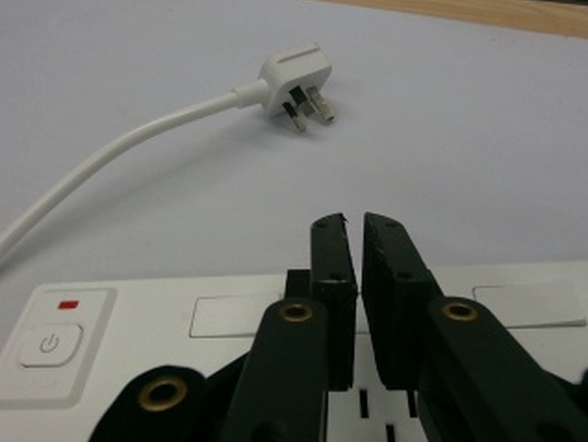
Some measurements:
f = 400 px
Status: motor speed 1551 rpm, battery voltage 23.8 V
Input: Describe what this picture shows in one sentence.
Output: A black gripper is positioned over a white power strip, with a white three-pin plug and its cable lying on a pale surface behind it.
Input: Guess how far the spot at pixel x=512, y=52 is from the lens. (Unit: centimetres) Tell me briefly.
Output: The depth at the spot at pixel x=512, y=52 is 24.1 centimetres.
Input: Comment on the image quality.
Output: Slightly soft and low resolution, evenly lit
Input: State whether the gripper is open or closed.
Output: Nearly closed, with a narrow gap
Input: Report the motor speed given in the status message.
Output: The motor speed is 1551 rpm.
